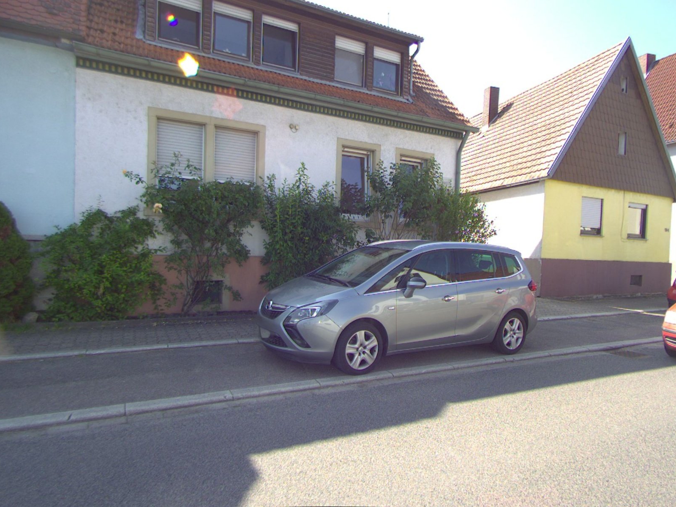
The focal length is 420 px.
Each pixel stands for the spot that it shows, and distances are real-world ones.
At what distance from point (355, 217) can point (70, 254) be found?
5.96m

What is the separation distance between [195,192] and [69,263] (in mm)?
2397

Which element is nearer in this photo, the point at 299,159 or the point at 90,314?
the point at 90,314

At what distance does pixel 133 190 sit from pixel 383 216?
5.56 metres

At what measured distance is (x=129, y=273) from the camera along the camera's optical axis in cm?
718

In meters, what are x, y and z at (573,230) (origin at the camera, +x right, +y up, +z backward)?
(7.70, 0.73, -13.71)

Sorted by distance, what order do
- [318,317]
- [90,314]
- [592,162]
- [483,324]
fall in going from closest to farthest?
[318,317] < [483,324] < [90,314] < [592,162]

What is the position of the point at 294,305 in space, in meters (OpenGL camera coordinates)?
(-0.53, -0.61, -5.03)

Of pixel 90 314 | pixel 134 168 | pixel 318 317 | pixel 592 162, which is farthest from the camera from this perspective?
pixel 592 162

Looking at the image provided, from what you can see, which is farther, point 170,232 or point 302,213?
point 302,213

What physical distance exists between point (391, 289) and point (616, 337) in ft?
17.1

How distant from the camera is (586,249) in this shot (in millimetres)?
14072

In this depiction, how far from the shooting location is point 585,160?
13.8 meters

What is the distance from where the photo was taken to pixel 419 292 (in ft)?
18.2

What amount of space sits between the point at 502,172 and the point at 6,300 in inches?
557

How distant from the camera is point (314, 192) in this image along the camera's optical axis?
30.7 feet

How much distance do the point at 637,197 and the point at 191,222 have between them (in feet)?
51.5

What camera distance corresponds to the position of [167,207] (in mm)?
7368

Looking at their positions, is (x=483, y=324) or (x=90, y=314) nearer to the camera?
(x=483, y=324)

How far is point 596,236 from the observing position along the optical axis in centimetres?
1428

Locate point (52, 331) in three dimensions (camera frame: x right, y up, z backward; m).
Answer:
(-4.27, -1.12, -6.15)

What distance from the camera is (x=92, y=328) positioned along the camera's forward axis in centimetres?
640

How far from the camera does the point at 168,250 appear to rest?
8.01m
